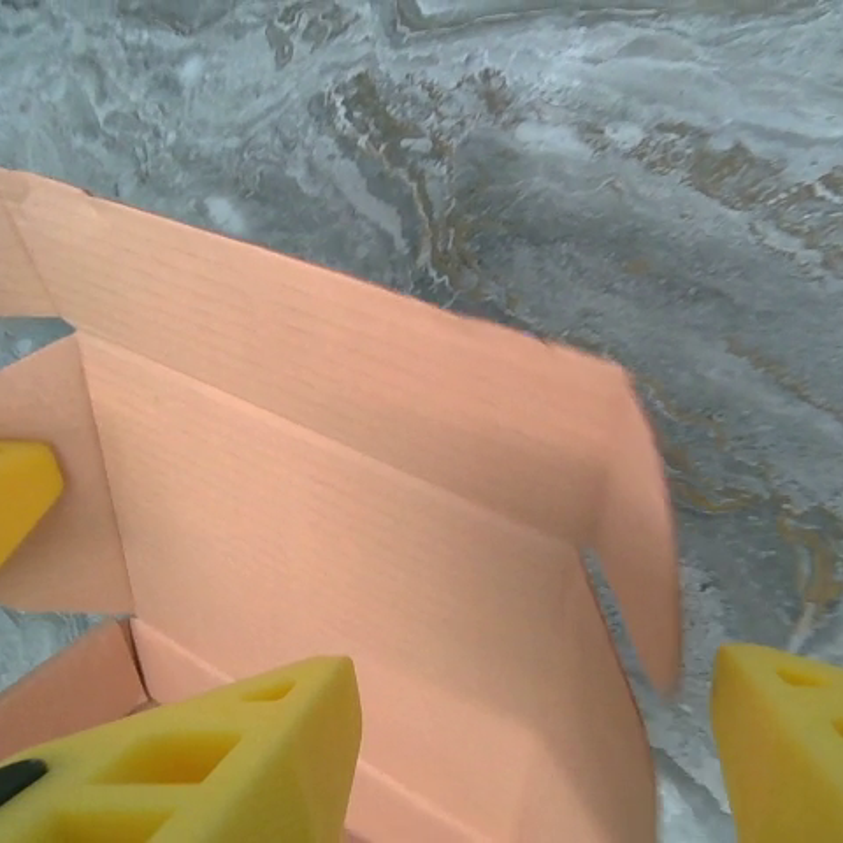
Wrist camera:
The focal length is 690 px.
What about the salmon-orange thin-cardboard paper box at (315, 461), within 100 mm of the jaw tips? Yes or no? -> Yes
